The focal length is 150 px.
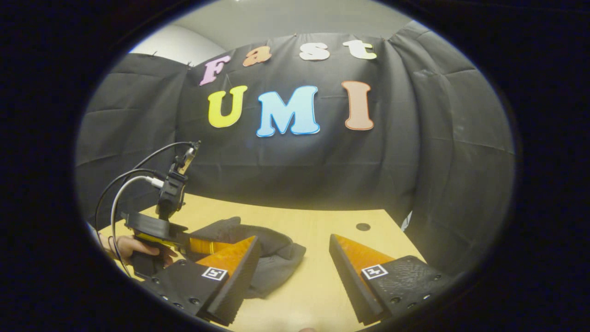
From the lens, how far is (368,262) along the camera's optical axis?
8.6 centimetres

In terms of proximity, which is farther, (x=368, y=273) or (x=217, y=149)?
(x=217, y=149)

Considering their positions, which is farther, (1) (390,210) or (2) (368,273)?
(1) (390,210)

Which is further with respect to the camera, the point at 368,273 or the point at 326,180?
the point at 326,180

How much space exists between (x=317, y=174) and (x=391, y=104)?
662 millimetres

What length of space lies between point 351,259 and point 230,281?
0.289 feet

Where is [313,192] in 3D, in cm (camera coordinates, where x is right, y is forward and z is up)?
(12.1, 81.9, -7.3)

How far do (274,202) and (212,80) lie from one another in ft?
3.747

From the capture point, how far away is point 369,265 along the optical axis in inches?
3.19

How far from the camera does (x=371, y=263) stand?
8.4 cm

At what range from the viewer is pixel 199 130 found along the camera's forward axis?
895 mm

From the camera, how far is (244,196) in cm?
89.7

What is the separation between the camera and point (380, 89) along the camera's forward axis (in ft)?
2.109

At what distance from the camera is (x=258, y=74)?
2.445ft

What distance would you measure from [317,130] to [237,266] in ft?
2.551

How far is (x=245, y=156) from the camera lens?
0.852 meters

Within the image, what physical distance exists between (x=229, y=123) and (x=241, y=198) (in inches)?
21.29

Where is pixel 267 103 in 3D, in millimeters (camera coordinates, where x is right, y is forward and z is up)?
(-140, 764, 504)

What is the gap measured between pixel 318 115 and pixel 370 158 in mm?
385

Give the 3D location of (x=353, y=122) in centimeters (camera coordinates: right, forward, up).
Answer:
(33.5, 71.8, 35.4)

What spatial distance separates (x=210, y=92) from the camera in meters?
0.834
